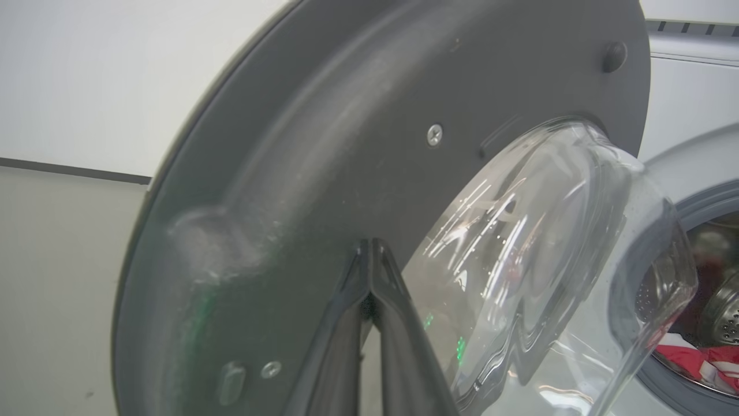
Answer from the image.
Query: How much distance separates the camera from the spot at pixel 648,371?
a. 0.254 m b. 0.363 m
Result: b
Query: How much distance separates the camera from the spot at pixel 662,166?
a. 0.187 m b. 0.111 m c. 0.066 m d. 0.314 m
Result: d
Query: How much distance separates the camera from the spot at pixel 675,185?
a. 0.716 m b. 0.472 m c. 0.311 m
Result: c
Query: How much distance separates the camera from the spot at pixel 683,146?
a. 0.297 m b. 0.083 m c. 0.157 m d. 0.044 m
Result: a
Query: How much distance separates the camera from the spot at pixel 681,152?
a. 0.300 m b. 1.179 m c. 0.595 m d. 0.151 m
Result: a
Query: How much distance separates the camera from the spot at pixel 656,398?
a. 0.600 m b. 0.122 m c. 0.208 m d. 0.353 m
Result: d
